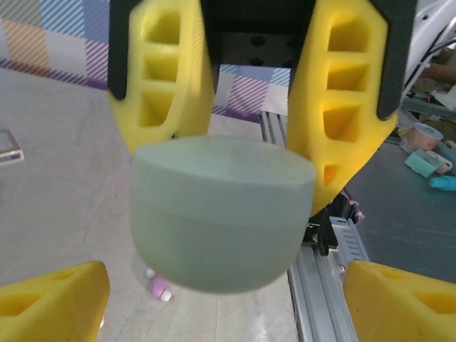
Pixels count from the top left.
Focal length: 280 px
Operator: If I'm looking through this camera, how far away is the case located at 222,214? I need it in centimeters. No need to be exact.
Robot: 4 cm.
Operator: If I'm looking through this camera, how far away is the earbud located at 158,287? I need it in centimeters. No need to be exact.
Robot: 30 cm.
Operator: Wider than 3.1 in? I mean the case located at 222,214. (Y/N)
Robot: N.
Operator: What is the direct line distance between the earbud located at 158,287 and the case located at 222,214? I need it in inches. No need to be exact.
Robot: 12 in.
